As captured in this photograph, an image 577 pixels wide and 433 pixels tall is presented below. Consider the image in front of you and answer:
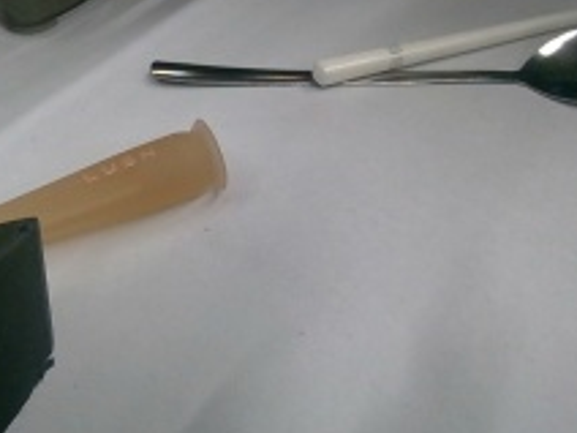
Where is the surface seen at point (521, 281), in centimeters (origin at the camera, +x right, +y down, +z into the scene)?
(6.5, 1.8, 16.5)

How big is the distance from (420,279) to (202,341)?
0.061m

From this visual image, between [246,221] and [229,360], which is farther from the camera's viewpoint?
[246,221]

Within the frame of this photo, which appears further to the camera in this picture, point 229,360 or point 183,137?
point 183,137

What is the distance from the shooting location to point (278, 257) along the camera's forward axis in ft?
0.534

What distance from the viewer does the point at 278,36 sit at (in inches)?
8.89

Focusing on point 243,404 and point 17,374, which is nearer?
point 17,374

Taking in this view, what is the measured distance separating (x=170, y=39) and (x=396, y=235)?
11.4cm

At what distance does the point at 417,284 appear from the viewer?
0.162 meters

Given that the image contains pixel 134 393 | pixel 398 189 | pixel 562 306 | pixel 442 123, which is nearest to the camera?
pixel 134 393

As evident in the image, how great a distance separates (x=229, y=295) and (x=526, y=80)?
140mm

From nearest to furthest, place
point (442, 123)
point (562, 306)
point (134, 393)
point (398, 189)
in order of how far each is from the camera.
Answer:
1. point (134, 393)
2. point (562, 306)
3. point (398, 189)
4. point (442, 123)

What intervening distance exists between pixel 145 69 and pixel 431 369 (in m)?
0.137

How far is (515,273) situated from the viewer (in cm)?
16.7

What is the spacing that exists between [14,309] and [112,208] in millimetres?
80

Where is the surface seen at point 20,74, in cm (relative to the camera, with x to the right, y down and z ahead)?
(-9.2, -4.9, 19.9)

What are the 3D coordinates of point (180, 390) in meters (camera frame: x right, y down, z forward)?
(-0.025, 0.040, 0.137)

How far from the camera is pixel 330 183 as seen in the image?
0.181 m

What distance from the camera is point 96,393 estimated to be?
0.443ft

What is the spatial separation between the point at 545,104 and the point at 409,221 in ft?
0.269

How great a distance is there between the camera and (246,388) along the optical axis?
0.139 m

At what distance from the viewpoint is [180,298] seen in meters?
0.152

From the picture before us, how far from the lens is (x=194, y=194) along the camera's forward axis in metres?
0.167
